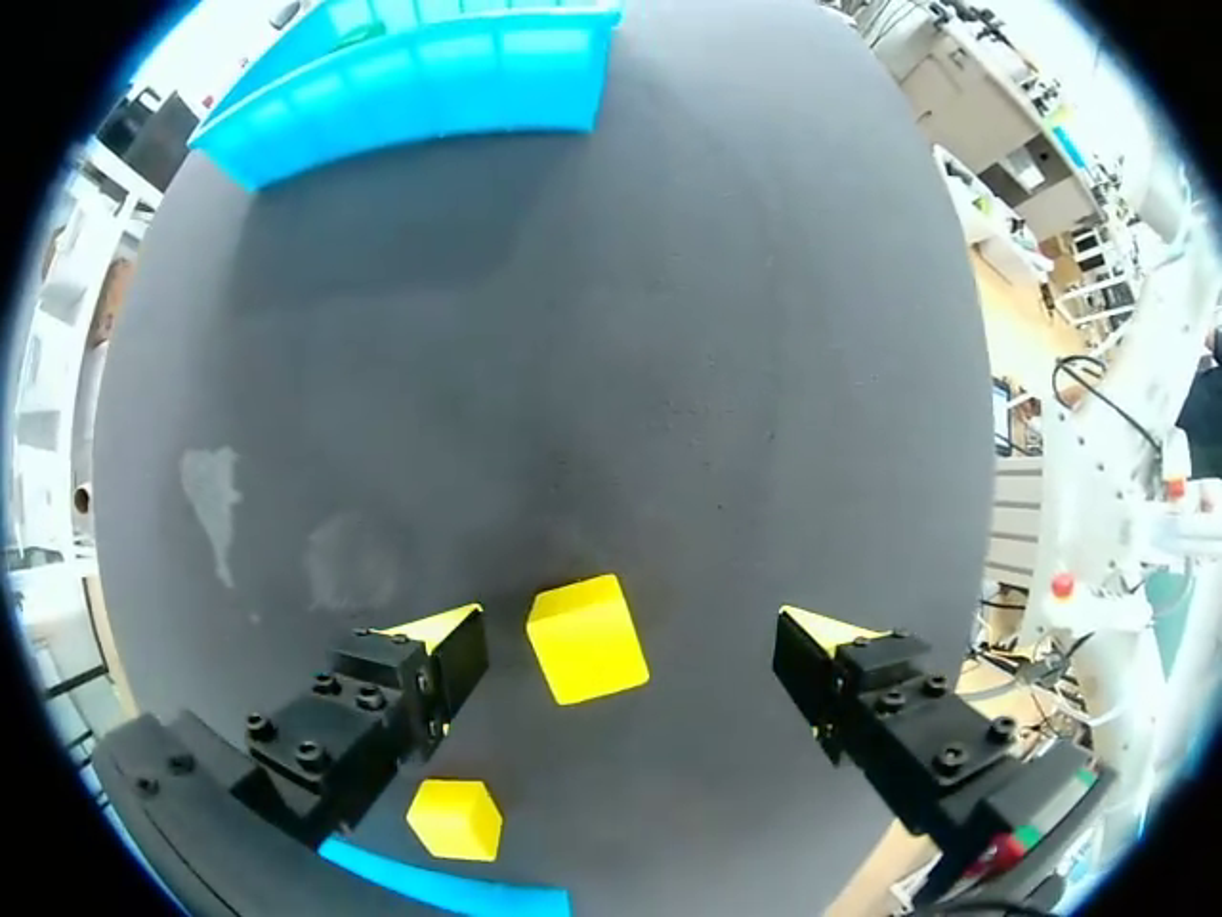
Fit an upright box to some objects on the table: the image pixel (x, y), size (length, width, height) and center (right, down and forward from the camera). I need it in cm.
yellow cube: [585, 642], [3.3, 3.0, 3.1], [-0.8, 5.5, 12.1] cm

